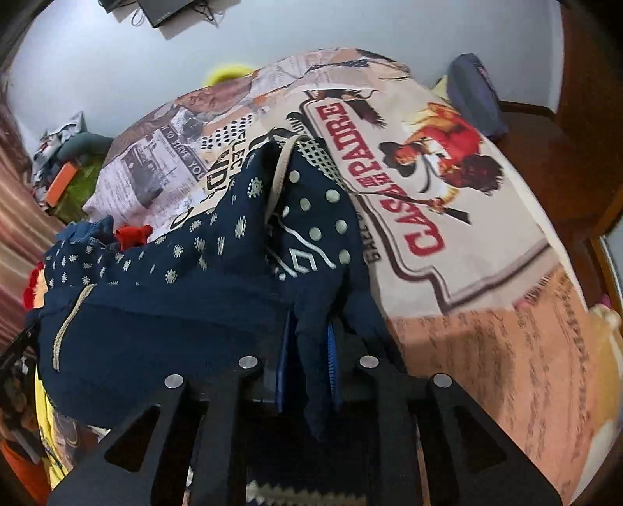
How much distance lies between pixel <377, 255> and the printed bedspread at <447, 186>, point to point? No need to be exact.
Around 0.14 metres.
How much distance lies between the dark bag at <475, 93> and pixel <275, 279>, point to point? No need to be exact.
Around 1.24 metres.
How much distance lies between pixel <398, 82> and pixel <179, 75>, point to point? No need to be exact.
Around 1.18 metres.
How much distance lies between pixel <328, 174> and pixel <127, 191>, point to point? No need to be exact.
Around 0.42 metres.
